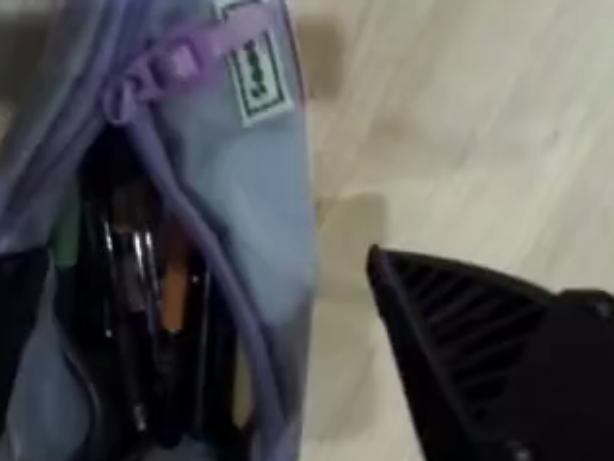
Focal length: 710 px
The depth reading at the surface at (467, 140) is 30.1 cm.
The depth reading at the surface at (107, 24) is 19.8 cm.
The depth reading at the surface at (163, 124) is 20.0 cm.
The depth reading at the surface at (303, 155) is 23.6 cm.
